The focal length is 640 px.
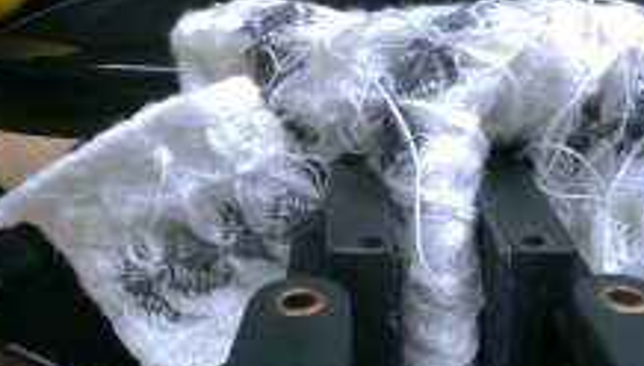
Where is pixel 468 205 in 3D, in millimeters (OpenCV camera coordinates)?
(20, 3, 86)

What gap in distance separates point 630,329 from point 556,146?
3.8 cm

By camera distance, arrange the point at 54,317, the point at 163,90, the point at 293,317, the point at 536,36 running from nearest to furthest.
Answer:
1. the point at 293,317
2. the point at 536,36
3. the point at 163,90
4. the point at 54,317

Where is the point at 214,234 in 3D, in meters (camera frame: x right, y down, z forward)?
(-0.016, 0.008, 0.098)

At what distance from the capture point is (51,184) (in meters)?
0.099

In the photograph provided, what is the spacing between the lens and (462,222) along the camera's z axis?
0.085 metres

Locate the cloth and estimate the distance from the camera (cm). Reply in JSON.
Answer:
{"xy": [568, 119], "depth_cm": 9.2}

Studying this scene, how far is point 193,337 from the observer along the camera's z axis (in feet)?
0.319

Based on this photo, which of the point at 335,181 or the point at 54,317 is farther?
the point at 54,317

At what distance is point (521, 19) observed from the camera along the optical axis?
0.090 metres

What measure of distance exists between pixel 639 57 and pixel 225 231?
0.217ft

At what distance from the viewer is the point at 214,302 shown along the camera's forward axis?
0.098 metres

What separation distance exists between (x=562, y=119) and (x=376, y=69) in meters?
0.028

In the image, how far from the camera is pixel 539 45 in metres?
0.089

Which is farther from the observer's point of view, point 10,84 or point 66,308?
point 66,308

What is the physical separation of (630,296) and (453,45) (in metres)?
0.041

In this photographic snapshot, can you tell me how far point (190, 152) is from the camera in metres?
0.097

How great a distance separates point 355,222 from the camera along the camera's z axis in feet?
0.264
